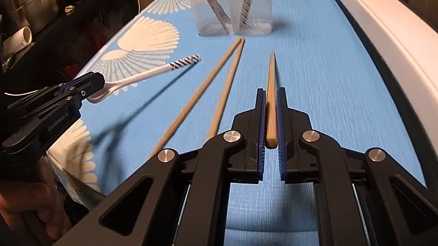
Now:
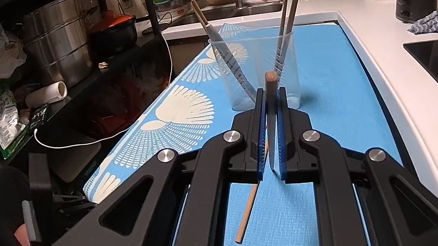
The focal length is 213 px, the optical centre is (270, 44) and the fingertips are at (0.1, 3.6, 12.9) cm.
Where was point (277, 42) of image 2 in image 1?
out of view
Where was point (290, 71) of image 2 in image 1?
[263, 1]
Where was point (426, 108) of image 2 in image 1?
[410, 34]
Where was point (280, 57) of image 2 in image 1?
out of view
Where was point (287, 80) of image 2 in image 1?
[259, 7]
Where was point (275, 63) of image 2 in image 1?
out of view
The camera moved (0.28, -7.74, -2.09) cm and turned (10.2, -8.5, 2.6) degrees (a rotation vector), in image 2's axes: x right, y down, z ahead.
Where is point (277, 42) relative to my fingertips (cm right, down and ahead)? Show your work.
In image 1: out of view, so can't triangulate
Estimated depth ≈ 34.3 cm
Right of the camera = (x - centre x) · depth / focal length = (277 - 270) · 34.3 / 213 = 1.1 cm
Down from the camera = (y - centre y) · depth / focal length = (42 - 44) · 34.3 / 213 = -0.3 cm
Offset = (right, down, depth) - fingertips = (1.1, -0.3, 34.3) - (0.1, 3.6, 12.9) = (1.0, -3.9, 21.4) cm
Would closing now pinch that exact spot? no
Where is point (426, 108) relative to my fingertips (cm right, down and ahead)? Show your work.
In image 1: (410, 34)
Lens distortion: too large to triangulate
Estimated depth ≈ 24.0 cm
Right of the camera ≈ 23.0 cm
Down from the camera ≈ 9.5 cm
Offset = (right, down, depth) - fingertips = (23.0, 9.5, 24.0) - (0.1, 3.6, 12.9) = (22.9, 5.9, 11.1) cm
Would closing now pinch that exact spot? no
